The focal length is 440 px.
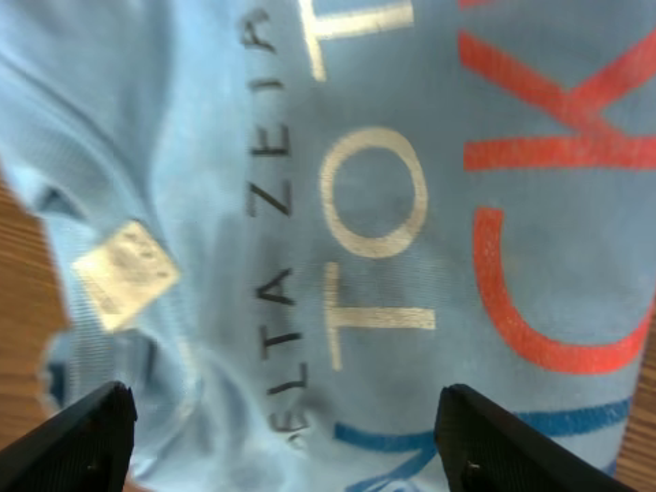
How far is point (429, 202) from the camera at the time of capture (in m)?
0.155

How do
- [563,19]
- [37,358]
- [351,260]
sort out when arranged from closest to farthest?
[563,19] < [351,260] < [37,358]

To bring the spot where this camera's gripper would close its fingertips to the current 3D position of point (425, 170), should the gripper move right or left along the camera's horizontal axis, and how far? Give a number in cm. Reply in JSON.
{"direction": "right", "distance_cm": 4.2}

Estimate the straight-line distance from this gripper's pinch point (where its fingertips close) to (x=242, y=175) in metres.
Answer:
0.091

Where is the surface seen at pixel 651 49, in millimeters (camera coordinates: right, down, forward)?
(90, -55, 132)

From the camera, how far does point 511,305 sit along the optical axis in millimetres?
157

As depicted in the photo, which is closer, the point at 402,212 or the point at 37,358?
the point at 402,212

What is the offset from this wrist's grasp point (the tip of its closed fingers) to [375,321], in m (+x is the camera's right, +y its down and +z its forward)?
(0.027, -0.006, 0.073)

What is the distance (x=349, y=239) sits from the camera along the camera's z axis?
0.163m

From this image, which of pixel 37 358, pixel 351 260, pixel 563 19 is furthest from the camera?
pixel 37 358

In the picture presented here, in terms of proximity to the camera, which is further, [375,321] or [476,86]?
[375,321]

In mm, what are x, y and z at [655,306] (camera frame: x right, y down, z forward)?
(106, 20, 155)

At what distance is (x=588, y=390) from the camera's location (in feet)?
0.527

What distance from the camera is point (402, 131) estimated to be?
0.152 m

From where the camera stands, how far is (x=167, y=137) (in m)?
0.165

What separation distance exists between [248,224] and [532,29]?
109 mm

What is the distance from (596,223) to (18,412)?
0.307 metres

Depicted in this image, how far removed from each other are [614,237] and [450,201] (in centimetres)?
5.0

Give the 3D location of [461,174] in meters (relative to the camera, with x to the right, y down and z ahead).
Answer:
(0.044, -0.024, 0.151)

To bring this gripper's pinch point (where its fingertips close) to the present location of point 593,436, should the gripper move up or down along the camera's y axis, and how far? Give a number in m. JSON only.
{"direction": "down", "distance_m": 0.032}

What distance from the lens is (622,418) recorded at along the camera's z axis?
0.533 feet

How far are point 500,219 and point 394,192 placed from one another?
36 mm

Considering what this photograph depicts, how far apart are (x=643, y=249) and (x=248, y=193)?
0.129 meters

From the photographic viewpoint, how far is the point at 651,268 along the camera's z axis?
0.147 m

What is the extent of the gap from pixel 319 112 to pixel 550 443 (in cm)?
11.9

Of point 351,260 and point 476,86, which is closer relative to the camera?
point 476,86

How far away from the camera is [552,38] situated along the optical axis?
13.6 cm
